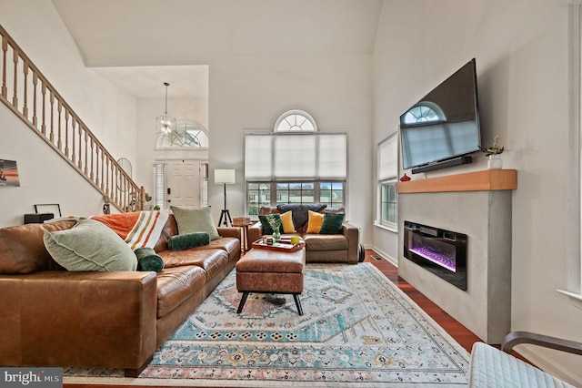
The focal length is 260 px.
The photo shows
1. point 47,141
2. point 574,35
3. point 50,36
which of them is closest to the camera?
point 574,35

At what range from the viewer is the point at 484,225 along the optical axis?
190 centimetres

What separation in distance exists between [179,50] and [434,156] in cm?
515

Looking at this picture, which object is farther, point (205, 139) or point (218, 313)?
point (205, 139)

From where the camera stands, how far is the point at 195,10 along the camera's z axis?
4828 millimetres

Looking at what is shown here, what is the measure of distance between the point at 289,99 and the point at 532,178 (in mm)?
4287

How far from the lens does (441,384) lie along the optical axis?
1489 millimetres

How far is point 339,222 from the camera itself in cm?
422

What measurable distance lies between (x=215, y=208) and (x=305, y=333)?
3780 millimetres

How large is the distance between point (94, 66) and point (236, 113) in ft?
10.4

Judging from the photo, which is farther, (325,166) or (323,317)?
(325,166)

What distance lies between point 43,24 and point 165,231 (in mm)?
4751

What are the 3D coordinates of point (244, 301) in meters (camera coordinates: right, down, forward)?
(-0.41, 0.95, 2.33)

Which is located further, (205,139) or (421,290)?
(205,139)

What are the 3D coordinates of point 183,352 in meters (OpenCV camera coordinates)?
(-0.72, 1.06, 1.76)

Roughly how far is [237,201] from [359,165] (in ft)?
8.35

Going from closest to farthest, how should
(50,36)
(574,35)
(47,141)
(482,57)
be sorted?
(574,35) → (482,57) → (47,141) → (50,36)

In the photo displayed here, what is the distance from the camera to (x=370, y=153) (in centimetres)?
522

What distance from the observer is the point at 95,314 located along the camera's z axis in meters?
1.47

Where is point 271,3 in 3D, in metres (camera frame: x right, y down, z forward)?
(-0.35, -3.41, 4.71)

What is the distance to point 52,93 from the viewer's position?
4.01 metres

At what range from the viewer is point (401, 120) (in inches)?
134

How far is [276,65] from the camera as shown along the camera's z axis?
5.26 metres
